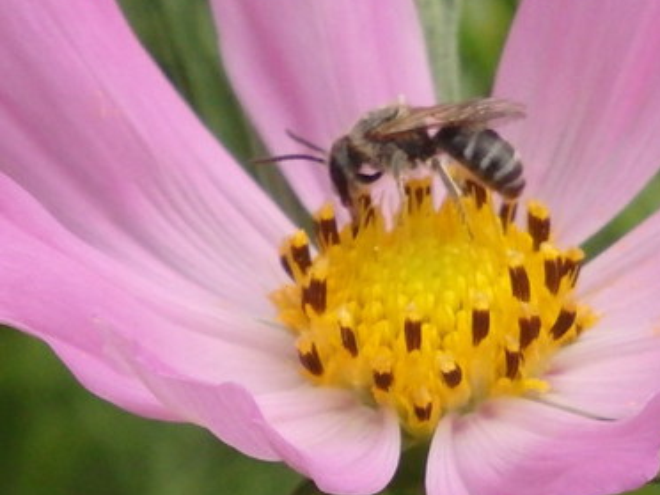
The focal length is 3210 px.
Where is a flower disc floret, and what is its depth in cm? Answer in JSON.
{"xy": [432, 300], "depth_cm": 14.6}
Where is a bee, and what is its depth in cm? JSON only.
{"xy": [423, 146], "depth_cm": 14.9}
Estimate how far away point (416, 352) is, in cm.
14.1
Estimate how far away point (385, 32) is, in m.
0.148
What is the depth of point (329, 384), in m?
0.142
